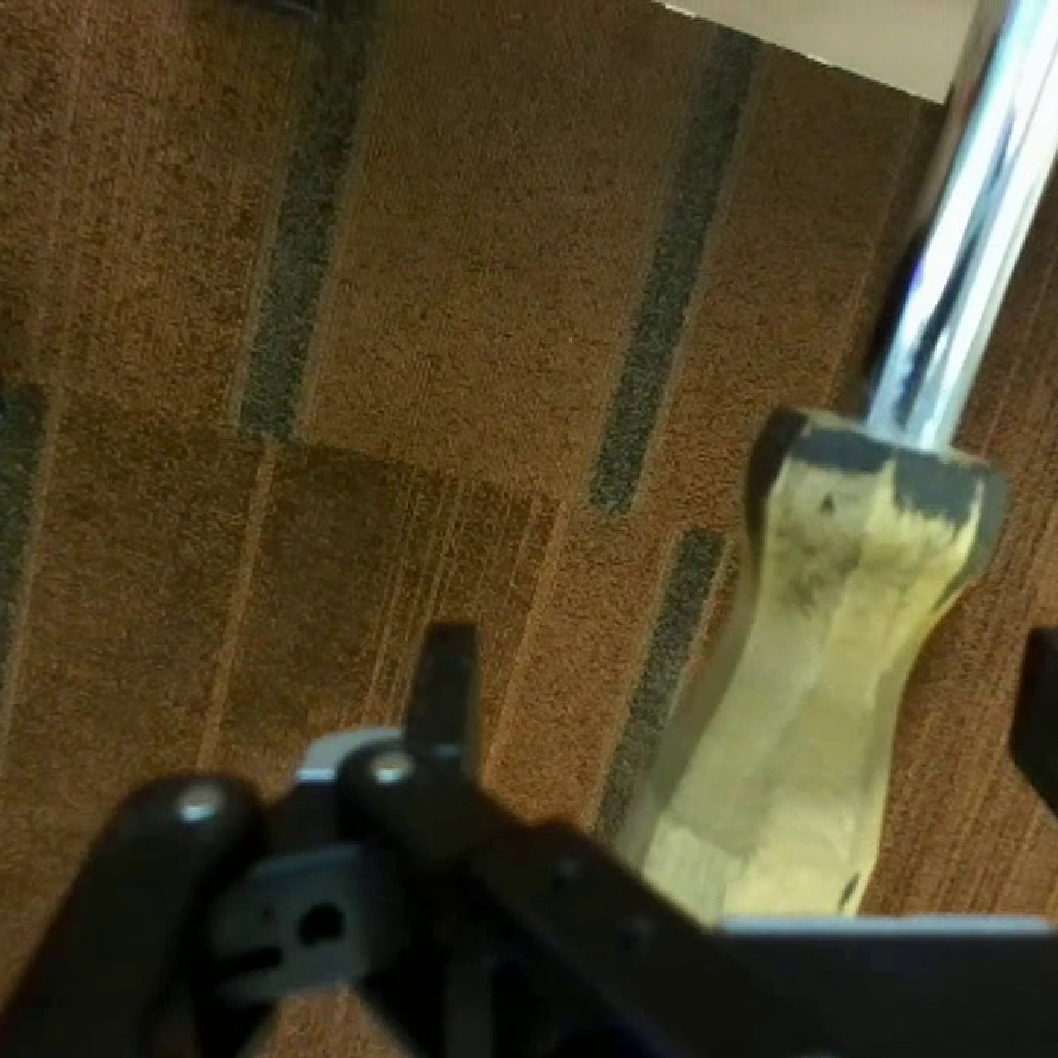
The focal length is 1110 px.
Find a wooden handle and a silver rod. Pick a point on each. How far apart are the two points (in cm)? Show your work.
Wooden handle: at (749, 832), depth ≈ 15.7 cm
Silver rod: at (998, 100), depth ≈ 15.0 cm
Gap across the image ≈ 10.5 cm
Depth gap = 15.7 - 15.0 = 0.7 cm
Straight-line distance = √(gap across the image² + depth gap²) = √(10.5² + 0.7²) = 10.5 cm
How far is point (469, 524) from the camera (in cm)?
103.6
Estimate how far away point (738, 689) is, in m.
0.160
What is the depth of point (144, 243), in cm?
89.9
